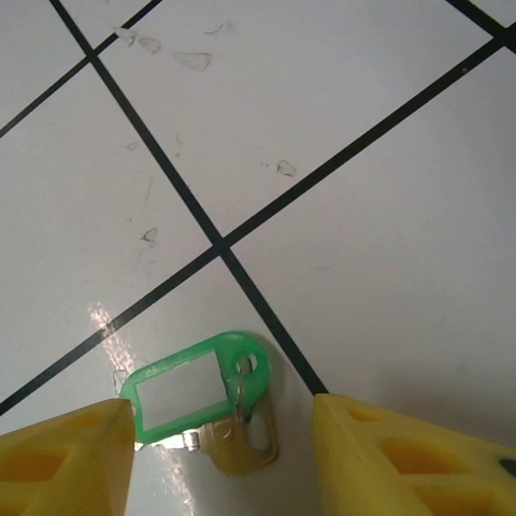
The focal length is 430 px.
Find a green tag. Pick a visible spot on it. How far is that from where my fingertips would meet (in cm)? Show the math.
Where the fingertips would meet: pixel (221, 419), depth ≈ 9.3 cm
Green tag: pixel (192, 390), depth ≈ 12.4 cm
Ahead = object depth - fingertip depth = 12.4 - 9.3 = 3.1 cm
Right of the fingertips ≈ -0.8 cm
Down from the fingertips ≈ 0.3 cm
Total distance = √(ahead² + right² + down²) = √(3.1² + (-0.8)² + 0.3²) = 3.2 cm
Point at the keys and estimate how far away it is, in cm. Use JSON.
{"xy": [234, 435], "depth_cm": 11.5}
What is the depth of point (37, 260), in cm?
15.4
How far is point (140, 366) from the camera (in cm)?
13.2
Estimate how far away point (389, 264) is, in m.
0.115
